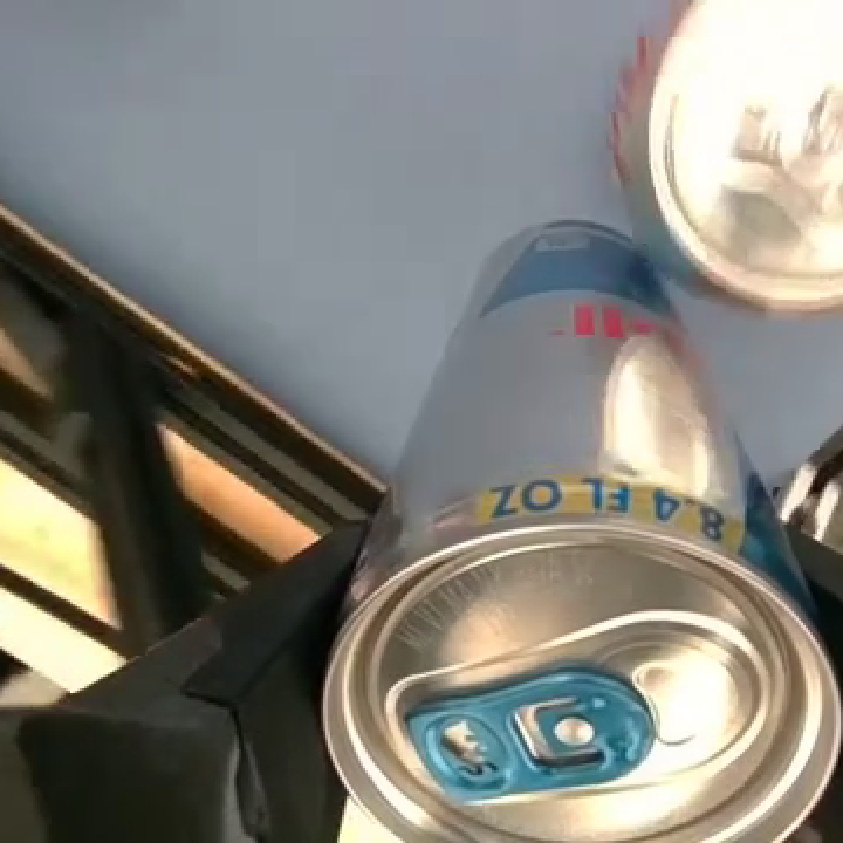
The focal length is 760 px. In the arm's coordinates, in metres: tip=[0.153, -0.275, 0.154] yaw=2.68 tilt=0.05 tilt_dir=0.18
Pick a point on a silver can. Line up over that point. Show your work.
Silver can: at (588, 471)
Going straight down, the gripper lands at: (559, 561)
Offset right in the image ≈ 0.002 m
Offset up in the image ≈ 0.025 m
Image right, in the arm's axes = (cos(yaw), sin(yaw)) = (cos(2.68), sin(2.68)) = (-0.895, 0.445)
Image up, in the arm's axes = (-sin(yaw), cos(yaw)) = (-0.445, -0.895)
Move = offset right × image right + offset up × image up = 0.002 × (-0.895, 0.445) + 0.025 × (-0.445, -0.895) = (-0.013, -0.021) m
Target = tip + move = (0.153, -0.275) + (-0.013, -0.021) = (0.140, -0.296) m
Length of the move = √((-0.013)² + (-0.021)²) = 0.025 m
Lined up before the move (within 0.02 m)? 0.025 ≥ 0.02, so no
